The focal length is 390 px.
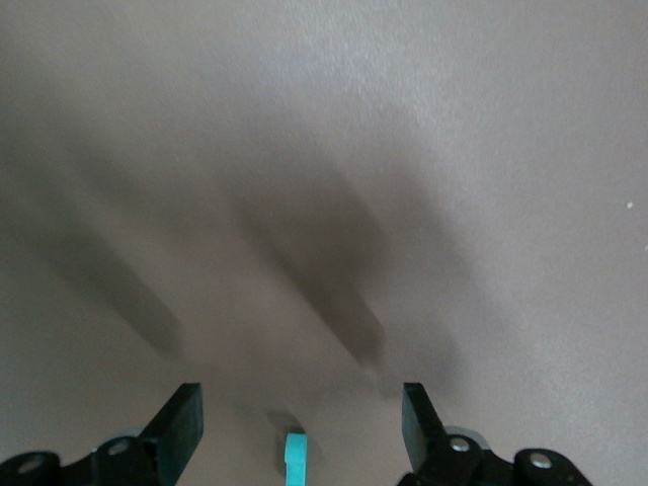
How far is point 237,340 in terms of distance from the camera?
0.539 feet

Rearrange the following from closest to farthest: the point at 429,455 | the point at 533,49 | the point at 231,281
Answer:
the point at 429,455 < the point at 533,49 < the point at 231,281

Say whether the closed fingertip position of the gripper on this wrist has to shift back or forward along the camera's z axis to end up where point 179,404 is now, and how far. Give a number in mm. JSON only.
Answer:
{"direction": "back", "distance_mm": 31}

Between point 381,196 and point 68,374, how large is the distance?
0.514ft

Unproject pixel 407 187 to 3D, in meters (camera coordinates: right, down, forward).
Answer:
(0.030, -0.022, 0.144)

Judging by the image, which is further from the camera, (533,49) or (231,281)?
(231,281)

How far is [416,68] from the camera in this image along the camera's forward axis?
13.3cm

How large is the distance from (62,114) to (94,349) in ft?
0.317

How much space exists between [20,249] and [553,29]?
0.213 metres

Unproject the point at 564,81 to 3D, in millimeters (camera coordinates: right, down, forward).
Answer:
(80, -56, 132)

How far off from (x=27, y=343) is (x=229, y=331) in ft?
0.296

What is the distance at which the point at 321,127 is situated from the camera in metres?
0.140

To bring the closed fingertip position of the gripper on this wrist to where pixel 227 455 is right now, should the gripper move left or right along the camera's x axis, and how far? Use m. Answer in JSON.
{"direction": "left", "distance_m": 0.036}

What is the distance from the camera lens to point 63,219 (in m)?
0.153

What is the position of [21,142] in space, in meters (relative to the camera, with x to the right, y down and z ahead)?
(-0.115, -0.040, 0.146)

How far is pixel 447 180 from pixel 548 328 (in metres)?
0.074

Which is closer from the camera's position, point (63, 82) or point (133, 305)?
point (63, 82)

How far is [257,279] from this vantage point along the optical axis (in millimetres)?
156

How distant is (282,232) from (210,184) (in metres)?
0.033

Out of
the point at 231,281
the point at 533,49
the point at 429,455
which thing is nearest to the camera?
the point at 429,455

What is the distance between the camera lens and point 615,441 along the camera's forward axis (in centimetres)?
16.9

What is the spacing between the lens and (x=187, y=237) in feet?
0.502

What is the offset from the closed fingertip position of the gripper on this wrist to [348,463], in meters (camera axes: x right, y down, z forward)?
(0.020, 0.037, 0.014)

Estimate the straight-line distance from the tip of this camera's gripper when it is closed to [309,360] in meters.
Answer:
0.015

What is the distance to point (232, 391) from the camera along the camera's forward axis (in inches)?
6.74

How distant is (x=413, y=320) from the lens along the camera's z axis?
0.519 feet

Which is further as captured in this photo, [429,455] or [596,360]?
[596,360]
